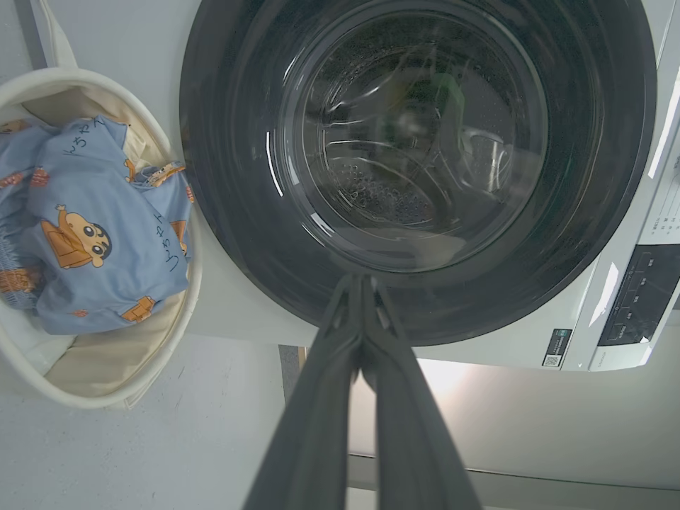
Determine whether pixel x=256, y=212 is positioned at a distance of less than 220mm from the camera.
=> No.
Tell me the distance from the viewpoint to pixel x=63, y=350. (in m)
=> About 0.392m.
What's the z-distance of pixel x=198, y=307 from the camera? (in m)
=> About 0.582m.
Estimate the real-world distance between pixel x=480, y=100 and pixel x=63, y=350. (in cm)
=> About 53.5cm.
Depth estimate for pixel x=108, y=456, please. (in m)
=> About 0.661m.
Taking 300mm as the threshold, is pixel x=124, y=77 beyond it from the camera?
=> Yes.
